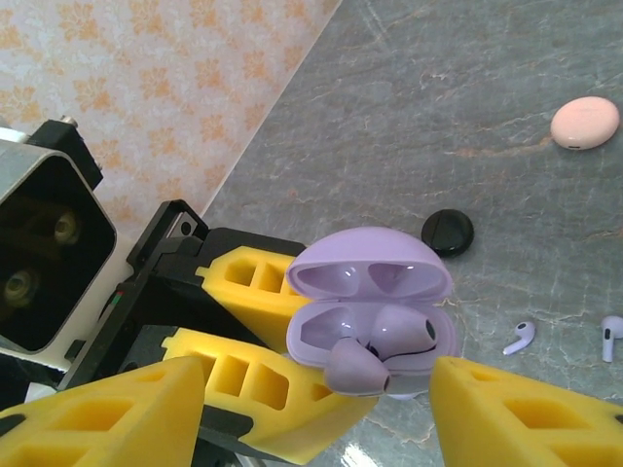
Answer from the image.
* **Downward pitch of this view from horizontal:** 45°
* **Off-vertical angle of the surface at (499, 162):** 90°
